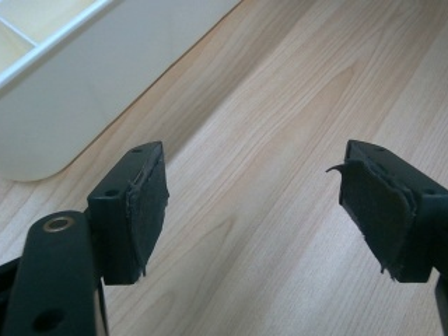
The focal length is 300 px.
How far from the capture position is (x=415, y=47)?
0.230 meters

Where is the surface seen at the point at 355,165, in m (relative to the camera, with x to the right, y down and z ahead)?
(0.041, -0.001, 0.093)

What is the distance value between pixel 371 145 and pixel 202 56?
145 mm

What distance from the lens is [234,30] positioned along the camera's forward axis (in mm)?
219

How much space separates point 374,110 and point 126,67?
0.161 m

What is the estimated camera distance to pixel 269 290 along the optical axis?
0.156m

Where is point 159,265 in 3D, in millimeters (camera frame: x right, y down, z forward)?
(-33, 50, 156)

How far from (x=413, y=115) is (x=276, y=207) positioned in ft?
0.401

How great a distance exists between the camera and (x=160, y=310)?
148 mm

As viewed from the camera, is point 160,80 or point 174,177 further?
point 160,80

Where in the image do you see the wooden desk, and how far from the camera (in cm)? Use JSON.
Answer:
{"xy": [300, 105], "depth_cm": 20.0}

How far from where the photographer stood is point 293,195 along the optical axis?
176mm

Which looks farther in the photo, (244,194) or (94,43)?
(244,194)

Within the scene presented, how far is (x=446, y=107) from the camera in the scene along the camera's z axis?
211mm

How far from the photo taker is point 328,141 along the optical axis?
7.55 inches

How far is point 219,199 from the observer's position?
0.171 m

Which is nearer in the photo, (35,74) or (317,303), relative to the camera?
(35,74)
